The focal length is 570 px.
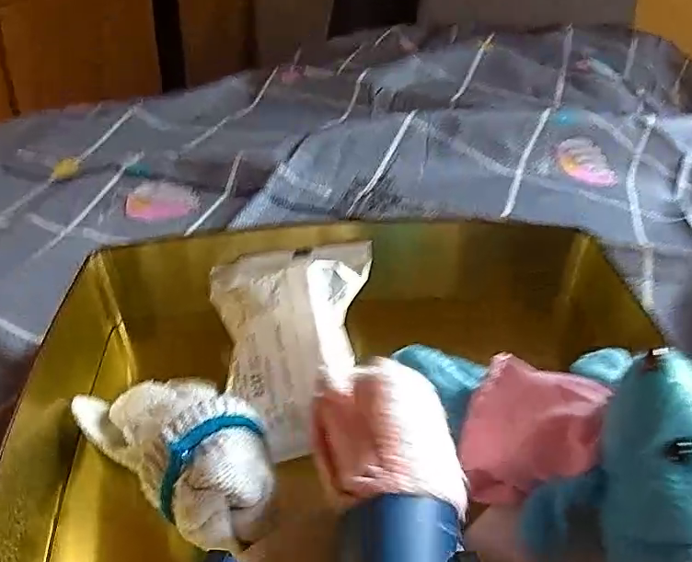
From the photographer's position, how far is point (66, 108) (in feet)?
2.204

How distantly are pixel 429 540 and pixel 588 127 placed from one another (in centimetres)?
46.3

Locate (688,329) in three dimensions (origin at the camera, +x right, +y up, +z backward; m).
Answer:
(0.211, -0.019, -0.303)

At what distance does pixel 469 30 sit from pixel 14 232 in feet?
2.638

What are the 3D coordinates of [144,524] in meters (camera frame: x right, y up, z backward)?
(-0.086, -0.100, -0.212)

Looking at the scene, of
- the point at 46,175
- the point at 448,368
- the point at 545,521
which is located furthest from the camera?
the point at 46,175

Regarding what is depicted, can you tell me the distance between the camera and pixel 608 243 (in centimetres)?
36.8

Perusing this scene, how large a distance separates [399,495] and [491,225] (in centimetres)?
17.7

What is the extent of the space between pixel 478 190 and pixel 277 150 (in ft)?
0.530

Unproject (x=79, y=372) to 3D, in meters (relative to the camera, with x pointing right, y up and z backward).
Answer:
(-0.132, -0.040, -0.257)

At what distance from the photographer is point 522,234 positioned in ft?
0.993

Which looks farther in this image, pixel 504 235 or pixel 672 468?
pixel 504 235

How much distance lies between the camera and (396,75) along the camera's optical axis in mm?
606

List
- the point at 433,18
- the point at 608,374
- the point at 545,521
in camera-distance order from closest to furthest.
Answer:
the point at 545,521, the point at 608,374, the point at 433,18

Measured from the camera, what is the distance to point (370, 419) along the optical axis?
0.600 feet

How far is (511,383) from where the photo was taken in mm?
205

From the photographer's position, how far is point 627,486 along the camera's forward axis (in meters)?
0.155

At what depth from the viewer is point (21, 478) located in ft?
0.609

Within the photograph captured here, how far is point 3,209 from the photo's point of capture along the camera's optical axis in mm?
451

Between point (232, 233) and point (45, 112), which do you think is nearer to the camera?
point (232, 233)

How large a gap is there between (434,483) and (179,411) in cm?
9.8

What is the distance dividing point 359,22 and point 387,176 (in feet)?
2.543

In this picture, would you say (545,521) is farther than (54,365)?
No
